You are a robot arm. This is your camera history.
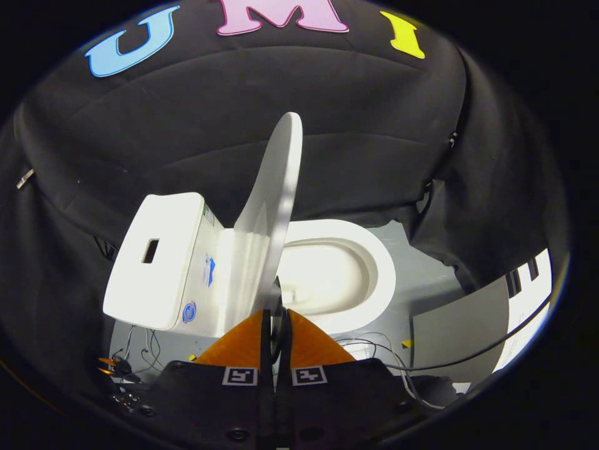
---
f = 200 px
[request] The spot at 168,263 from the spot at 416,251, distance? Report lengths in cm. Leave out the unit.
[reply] 116
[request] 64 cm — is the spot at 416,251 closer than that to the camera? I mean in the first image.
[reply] No
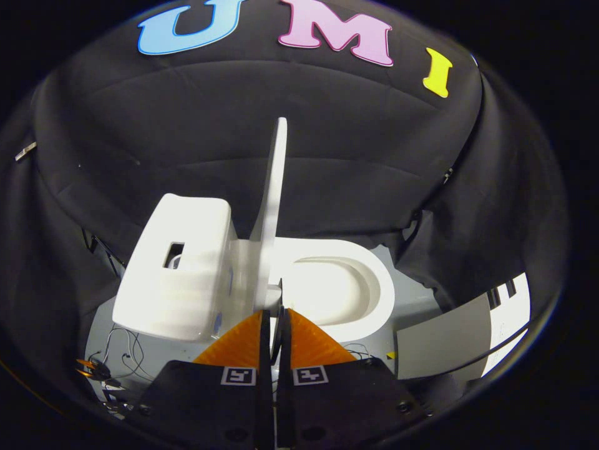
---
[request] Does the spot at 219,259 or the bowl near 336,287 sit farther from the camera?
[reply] bowl near 336,287
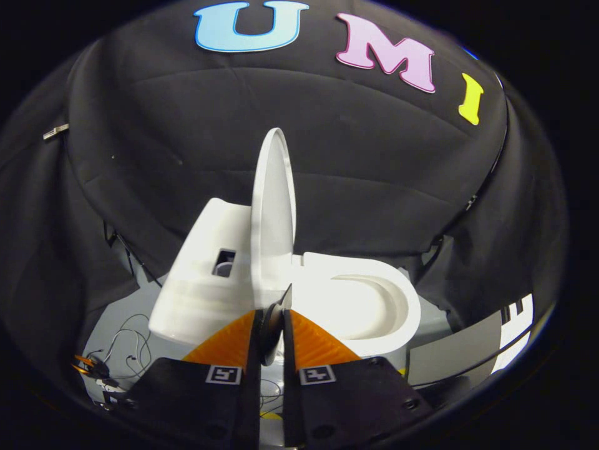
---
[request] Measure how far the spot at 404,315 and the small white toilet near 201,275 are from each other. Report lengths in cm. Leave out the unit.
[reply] 61
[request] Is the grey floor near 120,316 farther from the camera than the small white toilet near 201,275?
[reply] Yes
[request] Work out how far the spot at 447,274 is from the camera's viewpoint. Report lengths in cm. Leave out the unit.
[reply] 102
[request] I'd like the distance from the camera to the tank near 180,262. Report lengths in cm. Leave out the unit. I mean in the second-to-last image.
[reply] 34
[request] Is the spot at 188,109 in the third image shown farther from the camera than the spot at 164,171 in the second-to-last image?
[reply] No
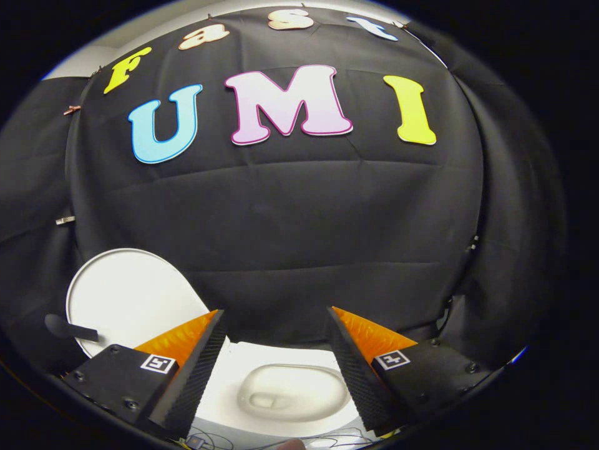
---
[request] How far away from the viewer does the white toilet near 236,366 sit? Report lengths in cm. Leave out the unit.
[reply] 41
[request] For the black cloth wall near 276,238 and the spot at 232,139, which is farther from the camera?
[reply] black cloth wall near 276,238
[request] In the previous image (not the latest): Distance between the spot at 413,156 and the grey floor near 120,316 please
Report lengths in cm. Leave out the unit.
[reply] 159
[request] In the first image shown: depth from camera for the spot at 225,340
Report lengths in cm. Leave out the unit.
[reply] 9
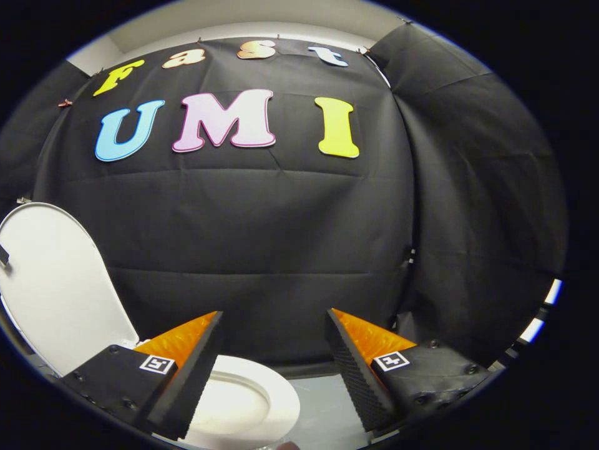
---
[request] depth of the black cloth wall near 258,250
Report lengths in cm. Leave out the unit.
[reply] 65
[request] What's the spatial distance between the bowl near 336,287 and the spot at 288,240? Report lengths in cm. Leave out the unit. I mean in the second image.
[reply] 27
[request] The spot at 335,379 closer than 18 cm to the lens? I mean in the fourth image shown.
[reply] No
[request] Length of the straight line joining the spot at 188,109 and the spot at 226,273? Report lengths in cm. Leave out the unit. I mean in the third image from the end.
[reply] 50
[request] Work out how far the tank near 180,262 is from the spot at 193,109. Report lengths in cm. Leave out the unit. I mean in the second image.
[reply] 46
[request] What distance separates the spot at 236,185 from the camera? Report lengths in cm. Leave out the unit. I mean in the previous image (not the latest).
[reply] 58
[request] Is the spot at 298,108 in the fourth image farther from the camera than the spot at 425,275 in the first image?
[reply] No
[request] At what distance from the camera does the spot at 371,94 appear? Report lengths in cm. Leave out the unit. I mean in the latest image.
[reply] 72
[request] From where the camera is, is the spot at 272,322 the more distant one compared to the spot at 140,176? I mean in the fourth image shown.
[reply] Yes
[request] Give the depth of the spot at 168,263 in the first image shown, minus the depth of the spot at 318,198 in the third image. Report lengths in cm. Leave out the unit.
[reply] -41
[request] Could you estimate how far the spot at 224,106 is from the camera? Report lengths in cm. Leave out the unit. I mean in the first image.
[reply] 45
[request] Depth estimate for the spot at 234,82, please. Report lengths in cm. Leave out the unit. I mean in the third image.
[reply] 38
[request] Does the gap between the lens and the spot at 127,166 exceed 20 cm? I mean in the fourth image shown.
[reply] Yes
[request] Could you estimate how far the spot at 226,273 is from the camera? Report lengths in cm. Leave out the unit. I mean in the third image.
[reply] 35
